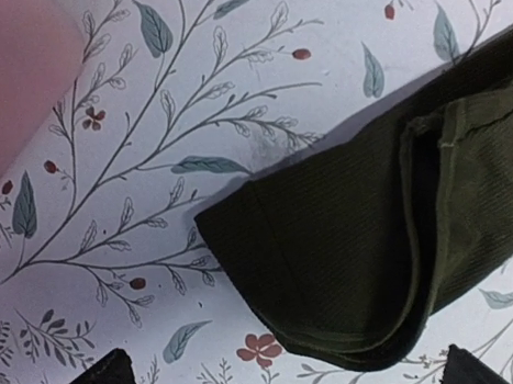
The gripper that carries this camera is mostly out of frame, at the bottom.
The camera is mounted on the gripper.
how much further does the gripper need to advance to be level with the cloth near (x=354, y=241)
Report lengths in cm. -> Looks like 6.2 centimetres.
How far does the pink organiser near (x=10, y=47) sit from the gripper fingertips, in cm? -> 13.5 centimetres, roughly.
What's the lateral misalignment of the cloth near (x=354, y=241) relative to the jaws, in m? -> It comes to 0.027 metres right.
